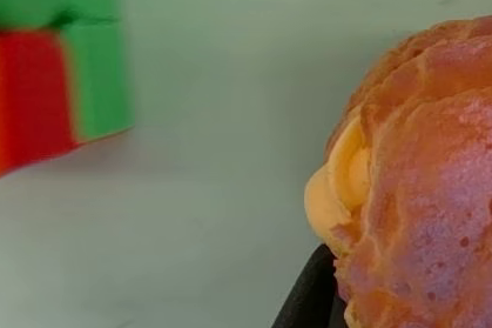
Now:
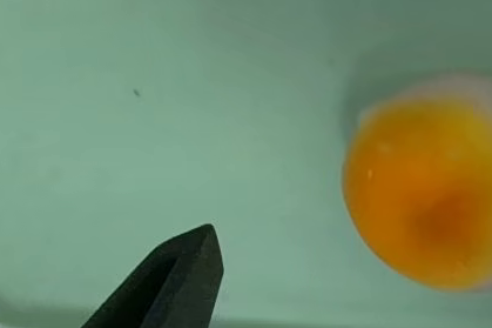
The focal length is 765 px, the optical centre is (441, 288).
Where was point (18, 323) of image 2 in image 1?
out of view
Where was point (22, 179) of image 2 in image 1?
out of view
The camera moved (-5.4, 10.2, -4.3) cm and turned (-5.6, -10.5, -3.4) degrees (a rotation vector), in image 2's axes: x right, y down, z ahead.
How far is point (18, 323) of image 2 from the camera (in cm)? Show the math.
Match in image 1: out of view, so can't triangulate
Depth ≈ 28.5 cm
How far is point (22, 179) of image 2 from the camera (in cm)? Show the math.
Match in image 1: out of view, so can't triangulate
Depth ≈ 27.2 cm
